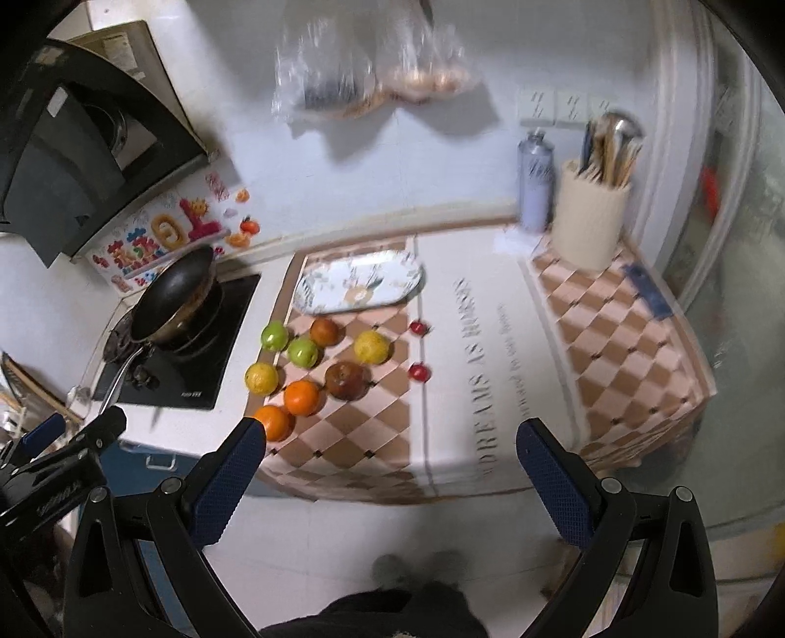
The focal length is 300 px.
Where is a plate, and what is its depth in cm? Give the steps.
Position in the image: (374, 280)
Edges: (294, 294), (422, 271)
Size in the image = √((422 - 294)² + (294 - 271)²) = 130 px
Actual size ≈ 28.2 cm
Depth = focal length × actual size / size in the image = 300 × 28.2 / 130 = 65.1 cm
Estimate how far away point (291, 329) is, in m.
0.617
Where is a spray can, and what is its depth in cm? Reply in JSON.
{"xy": [535, 153], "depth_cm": 48.4}
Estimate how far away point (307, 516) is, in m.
1.069
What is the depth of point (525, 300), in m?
0.530
